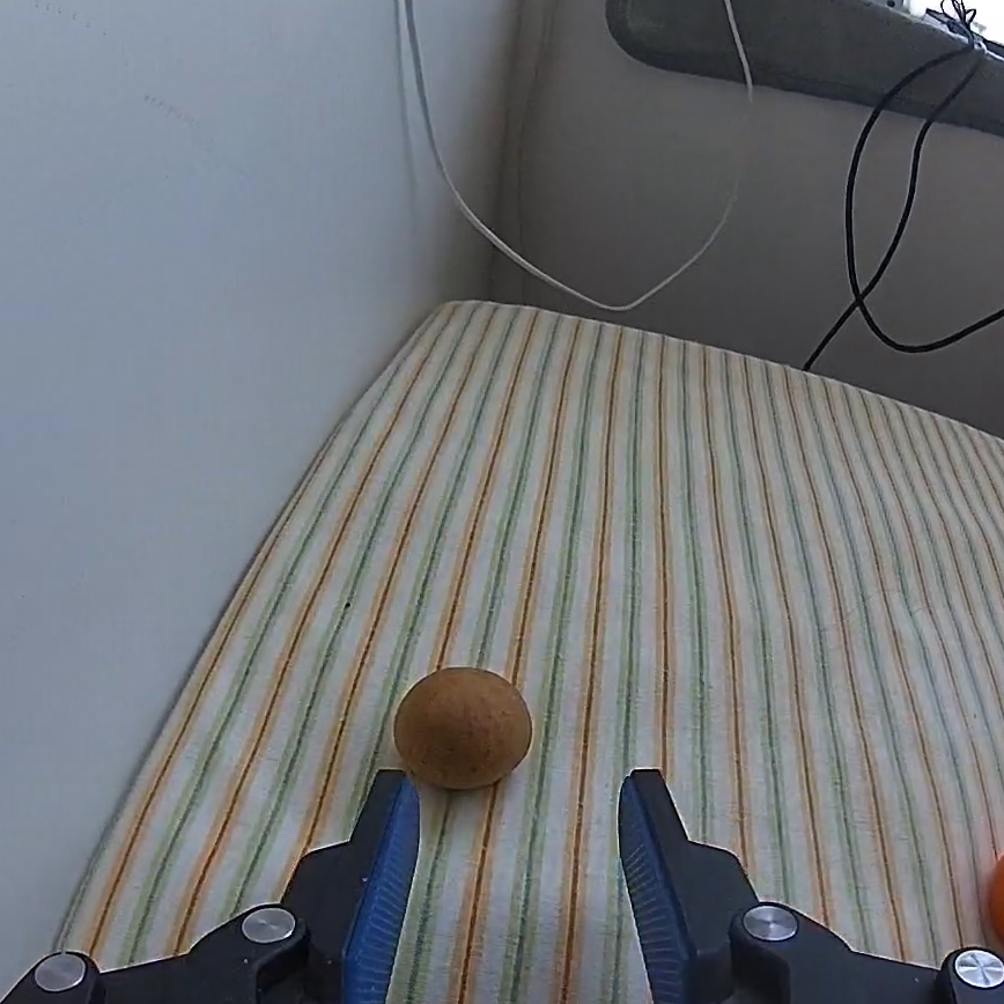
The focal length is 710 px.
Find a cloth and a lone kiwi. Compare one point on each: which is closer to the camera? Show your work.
Cloth: pixel (766, 592), depth ~ 19.5 cm
Lone kiwi: pixel (462, 728), depth ~ 13.8 cm
Compare the depths: 13.8 < 19.5
Closer to the camera: lone kiwi
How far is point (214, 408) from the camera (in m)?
0.14
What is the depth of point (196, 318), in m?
0.13
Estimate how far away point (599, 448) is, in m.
0.23
